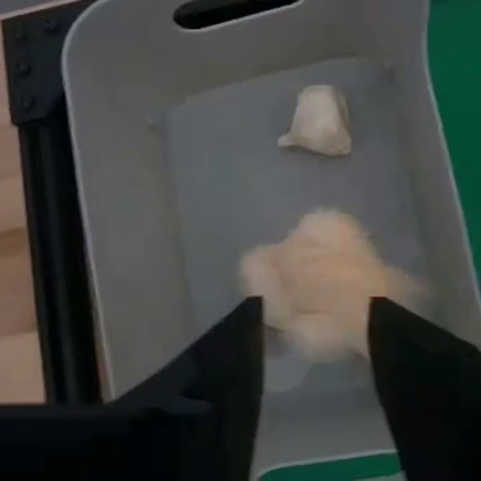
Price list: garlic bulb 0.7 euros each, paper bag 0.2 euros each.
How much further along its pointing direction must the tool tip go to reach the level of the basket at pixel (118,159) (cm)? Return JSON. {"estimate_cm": 10.1}
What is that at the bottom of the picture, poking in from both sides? Black gripper fingers
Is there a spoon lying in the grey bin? No, there is no spoon in the bin.
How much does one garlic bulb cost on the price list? One garlic bulb costs 0.7 euros.
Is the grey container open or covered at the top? Open
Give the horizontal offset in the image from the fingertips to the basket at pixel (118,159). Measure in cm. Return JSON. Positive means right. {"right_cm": -8.4}
